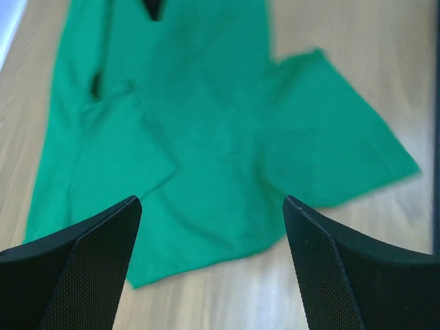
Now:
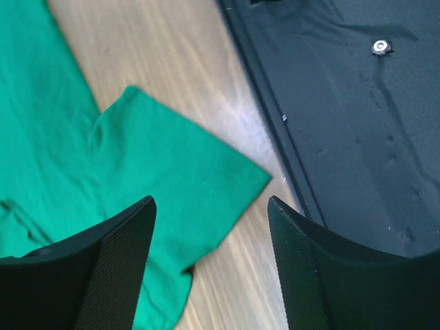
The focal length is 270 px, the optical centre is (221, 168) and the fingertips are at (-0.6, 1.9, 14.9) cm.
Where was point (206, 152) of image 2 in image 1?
[367, 130]
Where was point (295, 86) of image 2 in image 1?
out of view
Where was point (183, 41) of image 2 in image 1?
[388, 37]
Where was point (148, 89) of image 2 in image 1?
[335, 61]
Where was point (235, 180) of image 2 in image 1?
[382, 160]
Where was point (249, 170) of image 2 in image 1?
[401, 158]
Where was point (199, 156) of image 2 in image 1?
[358, 130]
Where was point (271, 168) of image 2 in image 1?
[423, 167]
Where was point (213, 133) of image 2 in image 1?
[381, 120]
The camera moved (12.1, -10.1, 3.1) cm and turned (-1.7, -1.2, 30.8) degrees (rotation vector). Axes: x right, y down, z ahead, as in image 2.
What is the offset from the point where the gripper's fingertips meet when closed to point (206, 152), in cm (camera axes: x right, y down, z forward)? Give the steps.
In image 1: (367, 130)
Lens distortion: small
Without the rotation = (367, 130) rotated by (1.7, 1.2, -30.8) degrees = (332, 49)
Shift in x = 332 - 206 = 126 px
Pixels from centre = 332 - 221 = 111 px
Depth = (focal length * move right - pixels from centre * move ahead) / shift = (270 * 12.1 - 111 * 3.1) / 126 = (3267 - 344.1) / 126 = 2922.9 / 126 = 23.2 cm
Right of the camera = (x - centre x) * depth / focal length = (206 - 221) * 23.2 / 270 = -1.3 cm
Down from the camera = (y - centre y) * depth / focal length = (152 - 168) * 23.2 / 270 = -1.4 cm
Offset = (right, down, depth) - fingertips = (-1.3, -1.4, 23.2) - (-0.6, 1.9, 14.9) = (-0.7, -3.3, 8.3) cm
If I closed now, would that point be between the fingertips? no
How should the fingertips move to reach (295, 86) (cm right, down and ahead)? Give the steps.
In image 1: out of view, so can't triangulate
Estimated depth ~ 19.7 cm
Right of the camera = (x - centre x) * depth / focal length = (295 - 221) * 19.7 / 270 = 5.4 cm
Down from the camera = (y - centre y) * depth / focal length = (86 - 168) * 19.7 / 270 = -6.0 cm
Offset = (right, down, depth) - fingertips = (5.4, -6.0, 19.7) - (-0.6, 1.9, 14.9) = (6.0, -7.9, 4.8) cm
If I closed now, would that point be between the fingertips? no
